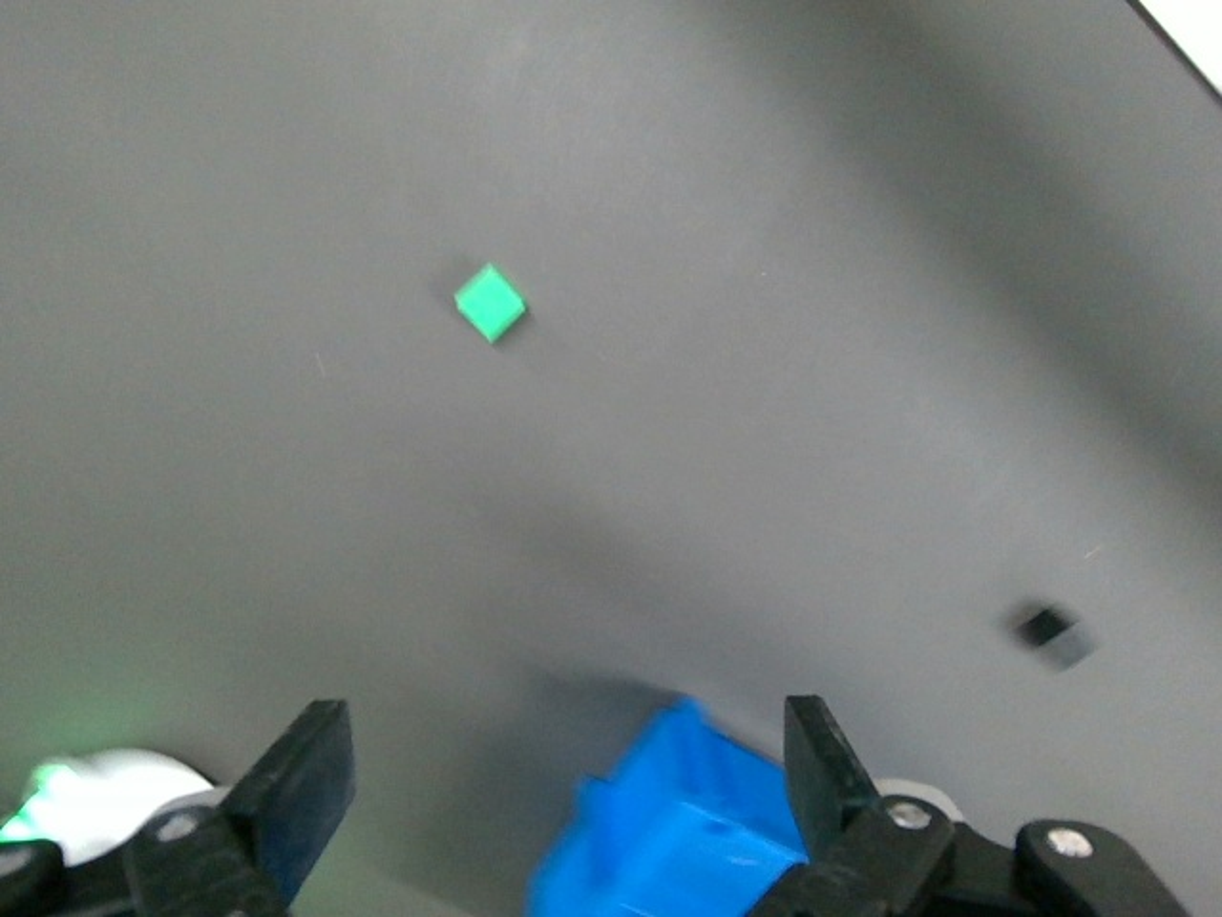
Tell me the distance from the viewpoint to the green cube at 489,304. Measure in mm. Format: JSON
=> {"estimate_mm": 539}
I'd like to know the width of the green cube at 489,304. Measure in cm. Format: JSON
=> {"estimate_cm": 4.4}
